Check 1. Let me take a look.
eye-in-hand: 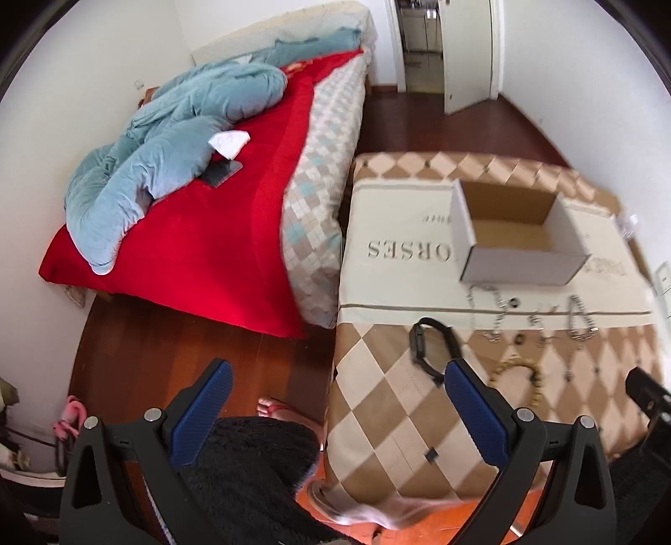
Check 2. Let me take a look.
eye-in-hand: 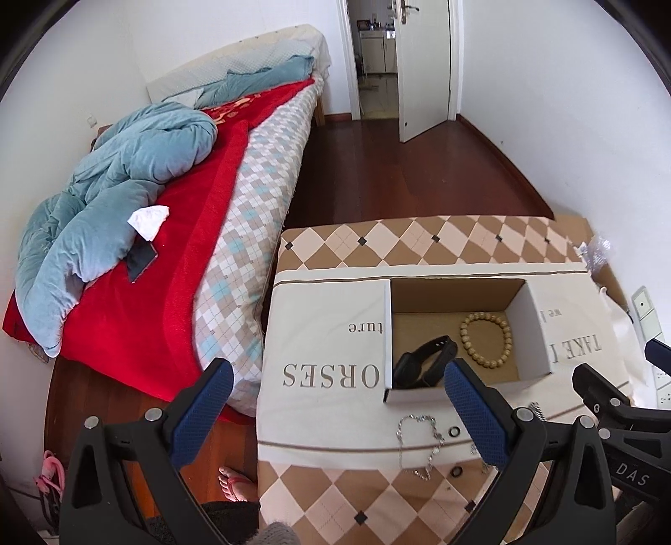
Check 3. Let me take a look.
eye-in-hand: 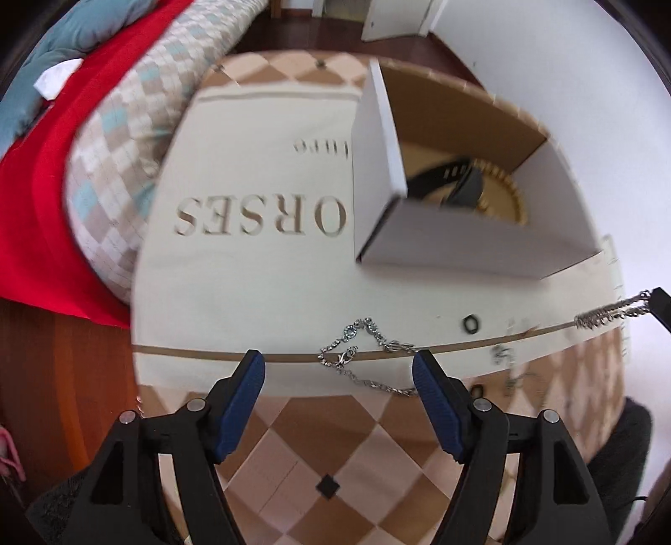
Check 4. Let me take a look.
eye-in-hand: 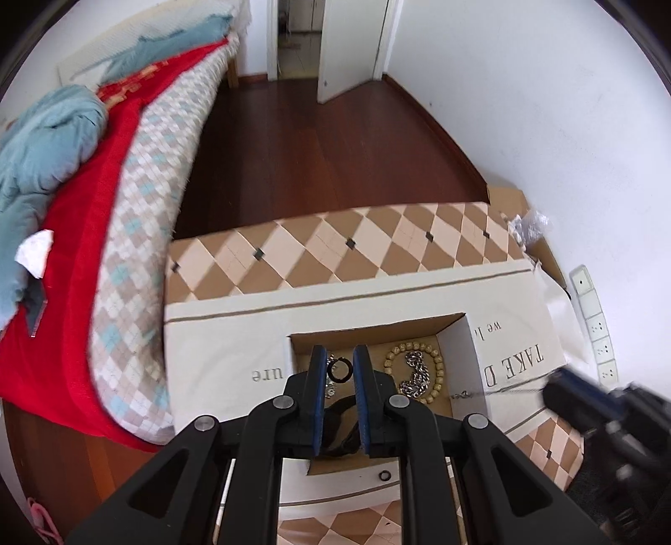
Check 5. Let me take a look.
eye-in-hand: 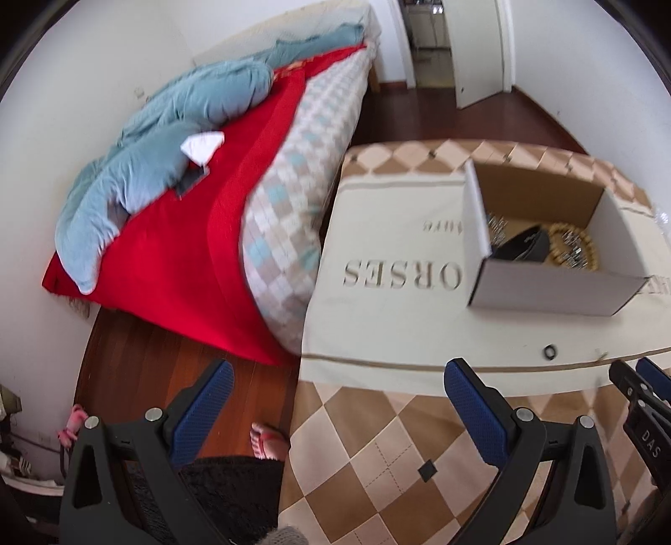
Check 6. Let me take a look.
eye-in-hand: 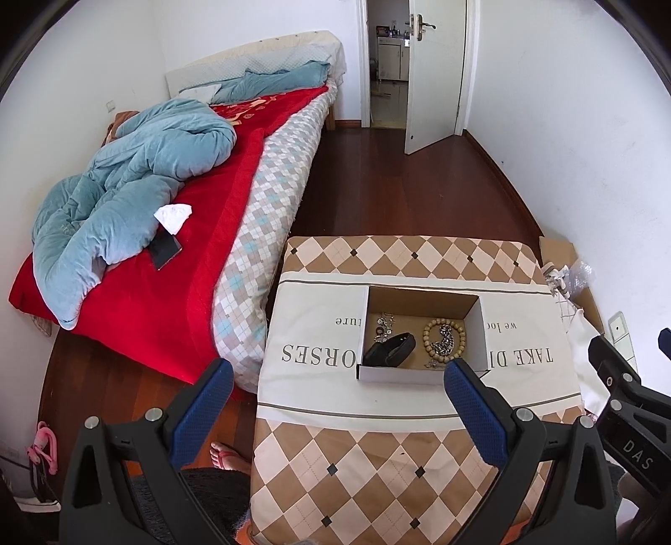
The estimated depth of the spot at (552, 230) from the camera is 37 inches.
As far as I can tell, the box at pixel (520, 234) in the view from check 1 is 13 inches from the camera.
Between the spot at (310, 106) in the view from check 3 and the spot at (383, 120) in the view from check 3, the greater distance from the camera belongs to the spot at (310, 106) in the view from check 3.
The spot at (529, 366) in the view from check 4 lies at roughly 11 inches from the camera.
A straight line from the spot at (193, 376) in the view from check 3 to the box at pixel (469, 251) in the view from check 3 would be 7 inches long.
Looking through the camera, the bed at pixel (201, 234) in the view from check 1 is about 16 inches away.
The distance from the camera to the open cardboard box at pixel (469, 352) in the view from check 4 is 9 inches.
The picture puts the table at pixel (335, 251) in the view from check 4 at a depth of 13 inches.
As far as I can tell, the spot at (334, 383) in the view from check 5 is 8 inches from the camera.
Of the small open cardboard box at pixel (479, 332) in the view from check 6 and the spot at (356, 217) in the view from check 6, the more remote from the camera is the spot at (356, 217) in the view from check 6.
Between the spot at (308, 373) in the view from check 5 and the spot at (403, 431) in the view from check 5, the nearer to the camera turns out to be the spot at (403, 431) in the view from check 5.
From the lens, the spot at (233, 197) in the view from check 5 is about 12 inches away.
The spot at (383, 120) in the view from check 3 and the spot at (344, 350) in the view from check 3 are 5 inches apart.
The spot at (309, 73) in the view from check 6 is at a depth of 53 inches.
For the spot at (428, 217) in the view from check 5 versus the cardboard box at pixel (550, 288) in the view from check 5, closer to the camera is the cardboard box at pixel (550, 288) in the view from check 5.
